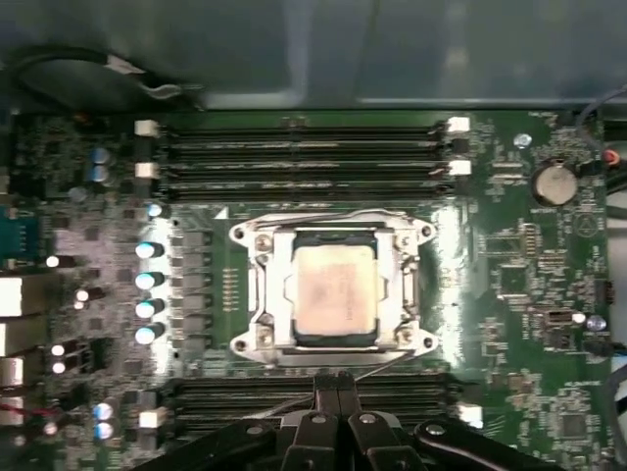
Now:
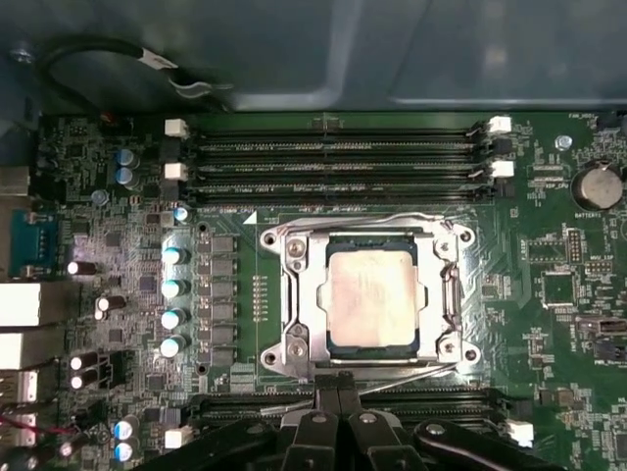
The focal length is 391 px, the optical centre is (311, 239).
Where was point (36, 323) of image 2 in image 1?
[19, 314]
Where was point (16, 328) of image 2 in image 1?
[1, 318]
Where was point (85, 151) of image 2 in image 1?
[63, 149]
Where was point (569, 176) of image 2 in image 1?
[528, 173]
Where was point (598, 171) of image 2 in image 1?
[553, 168]
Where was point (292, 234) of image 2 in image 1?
[260, 229]
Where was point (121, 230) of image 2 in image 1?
[99, 225]
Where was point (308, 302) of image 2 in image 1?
[274, 293]
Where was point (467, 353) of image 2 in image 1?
[425, 341]
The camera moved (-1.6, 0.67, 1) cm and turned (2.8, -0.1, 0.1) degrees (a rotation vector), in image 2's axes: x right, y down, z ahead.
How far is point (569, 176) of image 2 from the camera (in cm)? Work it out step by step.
Same point in image 1: (528, 173)
Lens distortion: small
With the camera's turn undone = (528, 173) rotated by (-2.8, 0.1, -0.1) degrees = (527, 192)
Parallax in x = 527 − 569 = -42 px
Pixels from centre = 527 − 311 = 216 px
Depth = (focal length × move right − pixels from centre × move ahead) ÷ parallax = (391 × (-1.6) − 216 × 1) ÷ (-42) = (-625.6 − 216) ÷ (-42) = -841.6 ÷ (-42) = 20.0 cm
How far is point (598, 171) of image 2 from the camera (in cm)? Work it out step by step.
Same point in image 1: (553, 168)
Lens distortion: small
With the camera's turn undone = (553, 168) rotated by (-2.8, 0.1, -0.1) degrees = (552, 187)
Parallax in x = 552 − 598 = -46 px
Pixels from centre = 552 − 311 = 241 px
Depth = (focal length × move right − pixels from centre × move ahead) ÷ parallax = (391 × (-1.6) − 241 × 1) ÷ (-46) = (-625.6 − 241) ÷ (-46) = -866.6 ÷ (-46) = 18.8 cm
